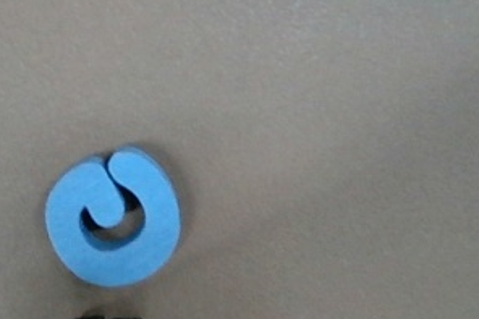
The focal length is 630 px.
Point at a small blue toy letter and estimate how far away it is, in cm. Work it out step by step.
Pixel: (89, 187)
Endpoints: (55, 249), (174, 189)
Span in the image = sqrt((174 - 55)^2 + (249 - 189)^2) = 133 px
Real span: about 3.2 cm
Depth = focal length * real span / span in the image = 630 * 3.2 / 133 = 15.2 cm
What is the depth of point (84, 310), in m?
0.158
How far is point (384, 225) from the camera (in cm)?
15.4
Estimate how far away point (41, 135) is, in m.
0.154
